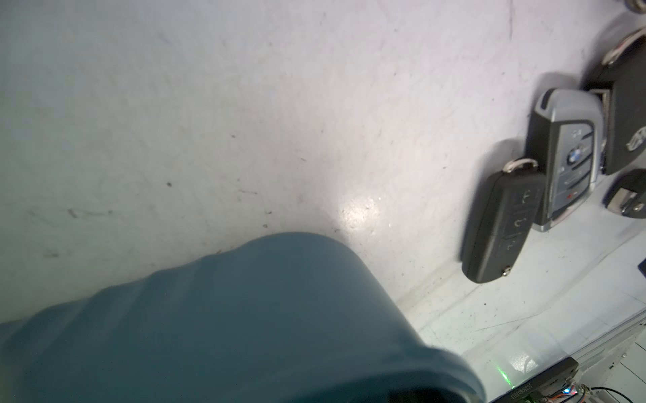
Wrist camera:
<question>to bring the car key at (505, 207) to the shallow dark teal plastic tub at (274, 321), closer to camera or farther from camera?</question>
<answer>closer</answer>
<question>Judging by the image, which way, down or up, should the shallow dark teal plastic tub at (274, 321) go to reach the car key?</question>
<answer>up</answer>
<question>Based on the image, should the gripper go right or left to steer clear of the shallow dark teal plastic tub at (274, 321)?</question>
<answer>right</answer>
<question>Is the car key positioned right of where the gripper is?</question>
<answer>yes</answer>
